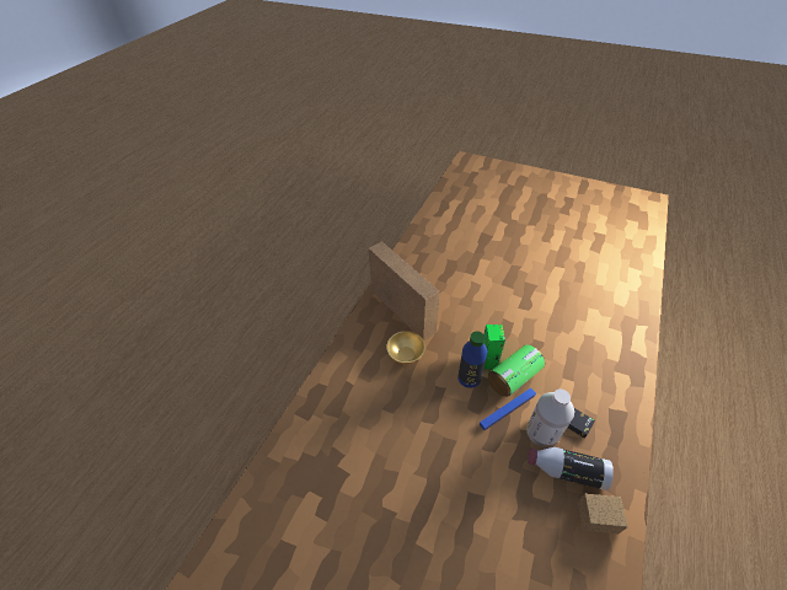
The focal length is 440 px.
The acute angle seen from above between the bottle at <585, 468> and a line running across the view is 16°.
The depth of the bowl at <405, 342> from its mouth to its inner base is 3 cm.
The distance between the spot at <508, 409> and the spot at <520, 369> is 9 cm.
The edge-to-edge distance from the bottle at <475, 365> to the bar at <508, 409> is 7 cm.
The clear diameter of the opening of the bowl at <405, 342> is 8 cm.
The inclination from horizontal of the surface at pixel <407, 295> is 90°.
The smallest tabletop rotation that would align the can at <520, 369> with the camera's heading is 53°.
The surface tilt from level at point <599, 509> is 0°.
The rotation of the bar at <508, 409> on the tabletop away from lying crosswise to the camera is 33°.
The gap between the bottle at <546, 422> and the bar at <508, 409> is 4 cm.
